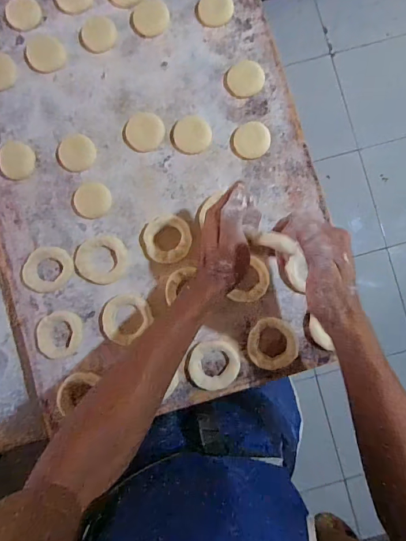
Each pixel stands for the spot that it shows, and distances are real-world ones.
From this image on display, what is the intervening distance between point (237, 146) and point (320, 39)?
1.26 m

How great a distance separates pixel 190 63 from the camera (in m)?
0.49

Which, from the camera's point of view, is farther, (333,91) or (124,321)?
(333,91)

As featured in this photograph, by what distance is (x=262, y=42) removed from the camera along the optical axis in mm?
484

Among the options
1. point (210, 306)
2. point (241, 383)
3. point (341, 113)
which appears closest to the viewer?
point (210, 306)

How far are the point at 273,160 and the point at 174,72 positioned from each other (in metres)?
0.18

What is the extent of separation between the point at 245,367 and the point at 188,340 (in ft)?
0.36

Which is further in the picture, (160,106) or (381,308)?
(381,308)

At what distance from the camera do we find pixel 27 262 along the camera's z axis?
1.612 ft

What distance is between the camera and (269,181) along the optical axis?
478 mm

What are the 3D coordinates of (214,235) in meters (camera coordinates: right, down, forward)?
(0.013, -0.036, 0.374)

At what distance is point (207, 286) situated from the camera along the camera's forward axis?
394mm

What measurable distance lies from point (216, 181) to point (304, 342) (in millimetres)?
236

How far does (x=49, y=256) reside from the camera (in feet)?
1.61

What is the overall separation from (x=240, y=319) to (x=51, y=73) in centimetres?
40.8

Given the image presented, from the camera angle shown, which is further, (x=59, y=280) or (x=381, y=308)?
(x=381, y=308)

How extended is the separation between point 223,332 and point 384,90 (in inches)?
54.10

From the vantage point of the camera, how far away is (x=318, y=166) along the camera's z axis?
137.5cm

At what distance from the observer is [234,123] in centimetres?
48.1

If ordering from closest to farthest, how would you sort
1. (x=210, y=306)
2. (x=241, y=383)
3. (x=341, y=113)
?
1. (x=210, y=306)
2. (x=241, y=383)
3. (x=341, y=113)

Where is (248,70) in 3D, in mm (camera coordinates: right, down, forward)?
(59, -257, 467)

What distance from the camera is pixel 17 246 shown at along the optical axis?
1.628 ft

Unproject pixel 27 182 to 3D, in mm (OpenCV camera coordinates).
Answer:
(-229, -116, 499)
